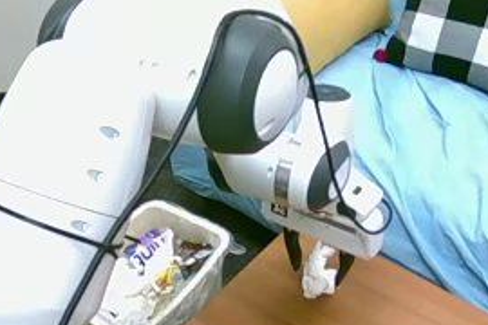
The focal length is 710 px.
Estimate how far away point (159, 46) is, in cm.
52.3
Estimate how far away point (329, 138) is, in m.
0.919
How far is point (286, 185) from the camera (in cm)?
90.9
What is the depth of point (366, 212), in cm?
100.7
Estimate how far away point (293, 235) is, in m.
1.148
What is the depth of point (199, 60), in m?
0.513
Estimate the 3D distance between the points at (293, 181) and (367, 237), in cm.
18.6
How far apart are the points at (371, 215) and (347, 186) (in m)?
0.055
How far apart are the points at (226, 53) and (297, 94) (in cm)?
6.5
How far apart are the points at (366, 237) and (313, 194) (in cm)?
16.7
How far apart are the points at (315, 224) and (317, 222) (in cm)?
0.6
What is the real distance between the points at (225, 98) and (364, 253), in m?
0.596
